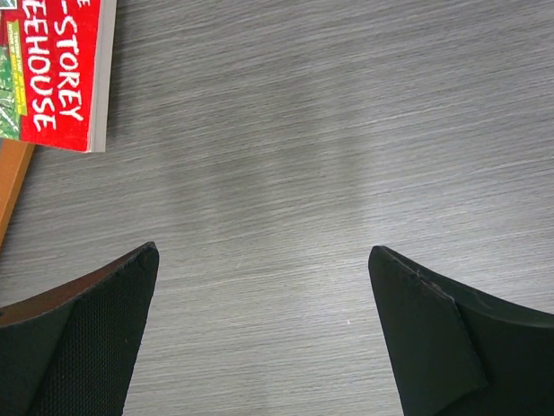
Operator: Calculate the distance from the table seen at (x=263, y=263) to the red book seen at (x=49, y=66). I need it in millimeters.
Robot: approx. 208 mm
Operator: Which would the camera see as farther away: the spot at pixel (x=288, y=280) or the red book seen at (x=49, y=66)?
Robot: the spot at pixel (x=288, y=280)
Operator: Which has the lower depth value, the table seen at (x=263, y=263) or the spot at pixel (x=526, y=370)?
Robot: the spot at pixel (x=526, y=370)
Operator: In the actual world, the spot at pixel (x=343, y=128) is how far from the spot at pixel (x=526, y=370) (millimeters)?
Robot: approx. 225 mm
